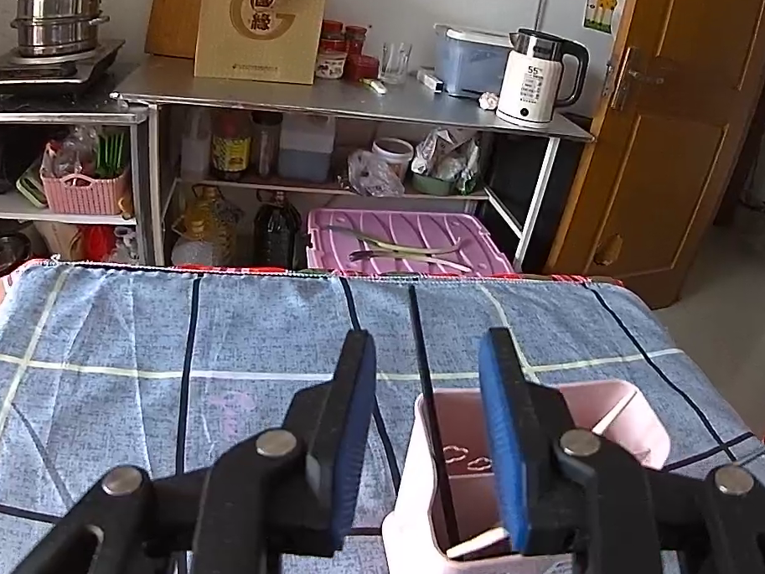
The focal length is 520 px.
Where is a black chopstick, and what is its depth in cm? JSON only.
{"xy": [431, 416], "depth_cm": 25.5}
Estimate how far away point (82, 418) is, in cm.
32.2
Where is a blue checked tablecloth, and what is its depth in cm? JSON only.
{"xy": [164, 390], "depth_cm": 37.6}
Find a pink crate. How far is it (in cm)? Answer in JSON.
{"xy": [407, 244], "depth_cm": 142.4}
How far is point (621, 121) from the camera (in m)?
1.368
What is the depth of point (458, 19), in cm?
154.4
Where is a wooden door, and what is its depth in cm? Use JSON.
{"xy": [684, 38], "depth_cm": 132.1}
